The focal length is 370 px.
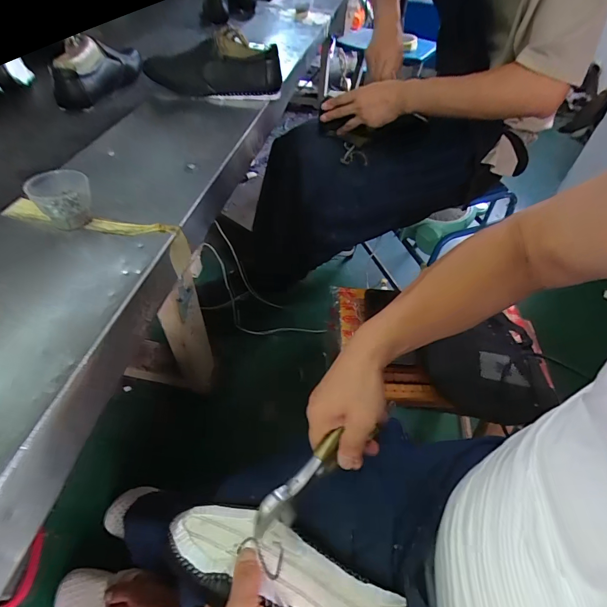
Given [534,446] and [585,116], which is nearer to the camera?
[534,446]

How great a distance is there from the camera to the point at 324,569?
359mm

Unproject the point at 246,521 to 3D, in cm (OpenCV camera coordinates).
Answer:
(-6.0, 22.9, 38.7)

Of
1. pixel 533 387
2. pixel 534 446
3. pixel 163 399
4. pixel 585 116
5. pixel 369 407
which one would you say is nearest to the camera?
pixel 534 446

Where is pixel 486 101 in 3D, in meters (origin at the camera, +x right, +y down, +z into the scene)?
(0.315, -0.347, 0.632)

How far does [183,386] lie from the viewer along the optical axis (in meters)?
1.000

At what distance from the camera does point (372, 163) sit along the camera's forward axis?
85.1 cm

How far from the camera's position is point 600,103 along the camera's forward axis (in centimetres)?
183.4

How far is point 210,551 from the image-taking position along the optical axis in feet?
1.189

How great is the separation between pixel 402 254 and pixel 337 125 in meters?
0.683

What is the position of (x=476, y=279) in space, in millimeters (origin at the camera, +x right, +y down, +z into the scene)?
(178, -24, 379)

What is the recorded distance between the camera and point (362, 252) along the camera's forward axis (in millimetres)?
1309

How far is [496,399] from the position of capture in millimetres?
549

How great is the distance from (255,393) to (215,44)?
0.816 meters

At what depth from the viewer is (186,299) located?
772 millimetres

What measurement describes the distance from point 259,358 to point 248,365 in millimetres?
37

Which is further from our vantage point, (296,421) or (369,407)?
(296,421)

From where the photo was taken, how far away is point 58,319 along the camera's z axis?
0.362m

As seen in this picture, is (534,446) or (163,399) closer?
(534,446)

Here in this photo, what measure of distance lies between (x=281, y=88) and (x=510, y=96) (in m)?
0.417

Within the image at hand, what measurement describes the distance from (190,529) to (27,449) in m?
0.187

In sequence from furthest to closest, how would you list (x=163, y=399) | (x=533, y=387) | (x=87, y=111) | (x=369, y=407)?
(x=163, y=399)
(x=87, y=111)
(x=533, y=387)
(x=369, y=407)

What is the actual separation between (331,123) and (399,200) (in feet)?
0.738
